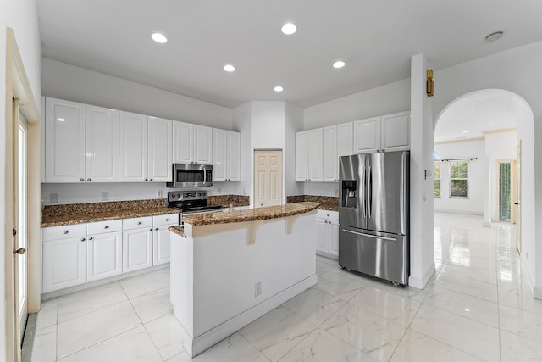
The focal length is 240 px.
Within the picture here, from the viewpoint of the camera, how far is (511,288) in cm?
307

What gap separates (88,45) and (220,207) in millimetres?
2943

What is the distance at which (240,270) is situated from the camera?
7.43 feet

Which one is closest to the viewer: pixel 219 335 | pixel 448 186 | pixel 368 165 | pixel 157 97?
pixel 219 335

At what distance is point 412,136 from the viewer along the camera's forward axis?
10.3 feet

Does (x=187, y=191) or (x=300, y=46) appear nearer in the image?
(x=300, y=46)

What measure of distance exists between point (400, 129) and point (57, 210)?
5.08 m

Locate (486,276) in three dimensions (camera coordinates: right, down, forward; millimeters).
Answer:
(3139, 1394, 3441)

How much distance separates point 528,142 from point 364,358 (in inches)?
147

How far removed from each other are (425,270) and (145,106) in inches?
198

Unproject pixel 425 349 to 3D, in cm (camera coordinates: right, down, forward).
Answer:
(131, 143, 200)

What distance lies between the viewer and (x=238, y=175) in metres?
5.07

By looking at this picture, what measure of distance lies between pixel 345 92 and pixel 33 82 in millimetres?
4279

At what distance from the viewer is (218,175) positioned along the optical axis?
473 centimetres

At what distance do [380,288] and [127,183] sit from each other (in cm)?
412

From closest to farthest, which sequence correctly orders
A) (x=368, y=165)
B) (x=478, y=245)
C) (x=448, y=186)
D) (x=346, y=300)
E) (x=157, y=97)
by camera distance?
(x=346, y=300) < (x=368, y=165) < (x=157, y=97) < (x=478, y=245) < (x=448, y=186)

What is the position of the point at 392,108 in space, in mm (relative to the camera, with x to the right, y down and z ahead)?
(2051, -1215, 3988)

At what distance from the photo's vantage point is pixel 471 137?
8.34m

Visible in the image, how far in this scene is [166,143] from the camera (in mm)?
3975

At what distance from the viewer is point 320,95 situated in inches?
179

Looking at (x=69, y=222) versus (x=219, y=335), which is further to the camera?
(x=69, y=222)

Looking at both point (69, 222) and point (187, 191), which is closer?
point (69, 222)

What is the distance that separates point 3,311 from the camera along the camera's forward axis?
3.62 feet
